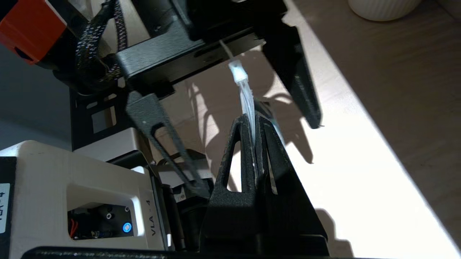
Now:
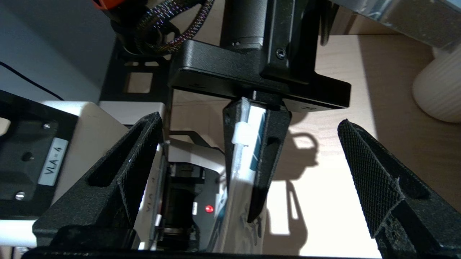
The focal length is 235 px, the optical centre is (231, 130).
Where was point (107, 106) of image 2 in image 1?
[81, 151]
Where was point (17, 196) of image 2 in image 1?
out of view
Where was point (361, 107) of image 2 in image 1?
[308, 43]
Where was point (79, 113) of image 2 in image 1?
[16, 153]
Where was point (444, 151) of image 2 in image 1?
[403, 48]
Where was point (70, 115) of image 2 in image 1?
[4, 158]
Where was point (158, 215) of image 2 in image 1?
[168, 235]
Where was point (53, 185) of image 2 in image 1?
[5, 232]
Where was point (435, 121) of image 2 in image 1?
[383, 24]
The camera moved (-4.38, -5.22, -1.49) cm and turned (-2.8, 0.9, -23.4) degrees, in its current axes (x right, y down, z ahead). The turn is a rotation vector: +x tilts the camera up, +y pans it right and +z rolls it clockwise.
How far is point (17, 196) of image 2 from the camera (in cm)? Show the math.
Match in image 1: out of view, so can't triangulate
Depth: about 17.9 cm
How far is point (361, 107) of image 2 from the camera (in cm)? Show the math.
Match in image 1: (308, 43)
Lens distortion: small
Without the rotation = (308, 43) rotated by (2.8, -0.9, 23.4) degrees = (336, 68)
Disparity in y = 68 - 107 = -39 px
Pixels from centre = 68 - 130 = -62 px
Depth = (focal length * move down - pixels from centre * move ahead) / disparity = (235 * (-5.22) - (-62) * (-1.49)) / (-39) = (-1226.7 - 92.38) / (-39) = -1319.08 / (-39) = 33.8 cm
